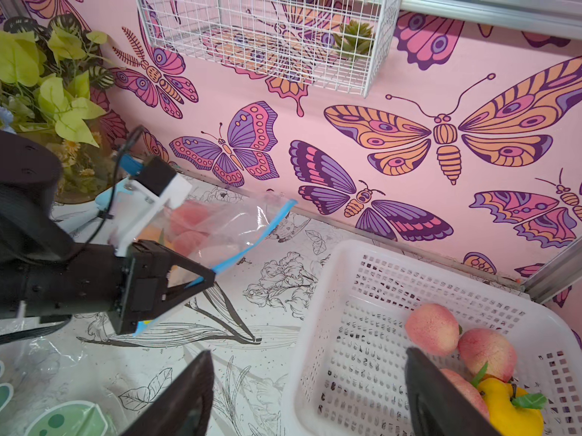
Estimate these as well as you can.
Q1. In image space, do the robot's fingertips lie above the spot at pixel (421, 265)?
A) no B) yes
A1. A

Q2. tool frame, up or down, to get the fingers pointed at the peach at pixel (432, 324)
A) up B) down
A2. B

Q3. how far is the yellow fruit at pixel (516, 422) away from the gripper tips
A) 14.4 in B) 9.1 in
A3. A

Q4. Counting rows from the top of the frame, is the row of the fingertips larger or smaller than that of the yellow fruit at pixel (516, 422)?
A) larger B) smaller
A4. B

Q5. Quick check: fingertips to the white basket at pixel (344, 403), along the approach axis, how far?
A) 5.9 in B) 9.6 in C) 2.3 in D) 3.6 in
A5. A

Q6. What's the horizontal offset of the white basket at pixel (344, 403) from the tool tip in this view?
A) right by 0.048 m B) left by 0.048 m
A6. A

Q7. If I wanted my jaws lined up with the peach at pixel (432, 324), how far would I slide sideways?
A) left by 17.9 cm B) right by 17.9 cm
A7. B

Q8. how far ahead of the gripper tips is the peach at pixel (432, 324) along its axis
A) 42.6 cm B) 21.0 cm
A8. B

